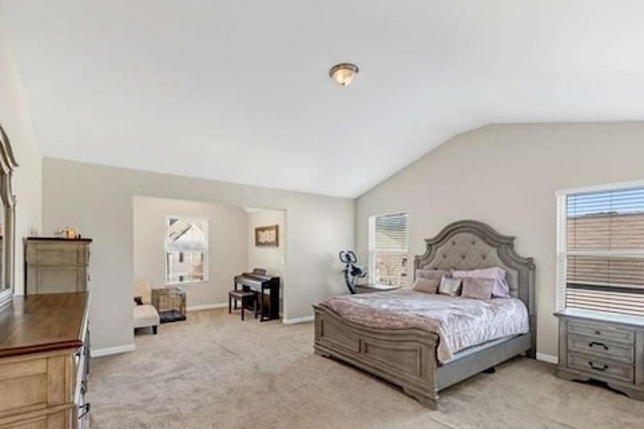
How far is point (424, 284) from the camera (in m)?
4.99
